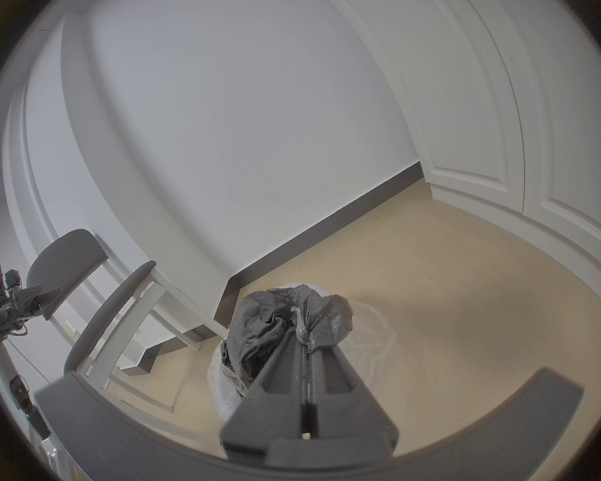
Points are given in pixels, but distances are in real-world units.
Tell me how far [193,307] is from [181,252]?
0.369 m

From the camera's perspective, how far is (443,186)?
1.594 ft

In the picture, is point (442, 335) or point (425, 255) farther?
point (425, 255)

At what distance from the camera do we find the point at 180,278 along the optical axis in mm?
624

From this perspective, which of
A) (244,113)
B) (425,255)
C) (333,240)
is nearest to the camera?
(425,255)

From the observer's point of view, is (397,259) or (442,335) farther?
(397,259)

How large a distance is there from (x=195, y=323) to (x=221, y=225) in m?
0.480

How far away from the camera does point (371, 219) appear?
30.11 inches

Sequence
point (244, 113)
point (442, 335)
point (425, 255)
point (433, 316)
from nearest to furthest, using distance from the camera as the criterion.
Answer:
point (442, 335) → point (433, 316) → point (425, 255) → point (244, 113)

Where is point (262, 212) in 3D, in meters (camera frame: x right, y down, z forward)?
(-0.178, -0.129, 0.784)

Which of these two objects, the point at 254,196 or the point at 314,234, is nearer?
the point at 254,196

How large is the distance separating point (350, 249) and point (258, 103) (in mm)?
722

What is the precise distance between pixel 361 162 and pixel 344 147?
0.357 feet

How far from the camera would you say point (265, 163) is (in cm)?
69.1

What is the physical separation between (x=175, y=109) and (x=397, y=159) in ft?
3.499

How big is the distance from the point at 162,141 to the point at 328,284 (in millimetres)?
959

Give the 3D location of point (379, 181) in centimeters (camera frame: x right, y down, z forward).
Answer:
(38.5, -28.9, 76.6)

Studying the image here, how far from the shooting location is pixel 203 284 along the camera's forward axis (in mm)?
723

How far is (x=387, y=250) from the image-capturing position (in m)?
0.560

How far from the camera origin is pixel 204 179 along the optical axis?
691mm

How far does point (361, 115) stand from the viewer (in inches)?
24.72

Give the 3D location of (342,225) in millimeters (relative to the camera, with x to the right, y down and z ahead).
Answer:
(211, -76, 843)

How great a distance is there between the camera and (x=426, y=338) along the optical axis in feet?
0.930
